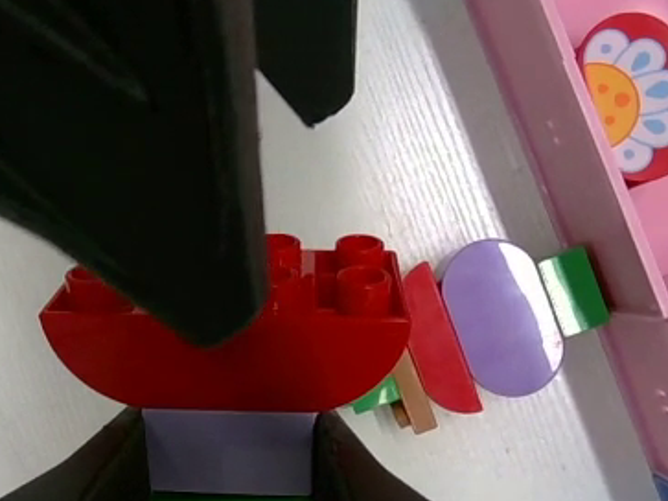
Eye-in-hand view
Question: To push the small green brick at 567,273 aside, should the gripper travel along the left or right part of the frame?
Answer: right

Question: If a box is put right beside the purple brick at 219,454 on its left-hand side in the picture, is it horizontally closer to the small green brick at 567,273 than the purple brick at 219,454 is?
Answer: no

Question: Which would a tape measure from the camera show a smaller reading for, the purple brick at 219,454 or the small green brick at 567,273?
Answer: the purple brick

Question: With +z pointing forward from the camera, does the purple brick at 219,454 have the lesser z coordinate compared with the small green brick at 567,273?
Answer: yes

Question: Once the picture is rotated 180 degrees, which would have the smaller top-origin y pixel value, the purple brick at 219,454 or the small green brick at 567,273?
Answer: the purple brick

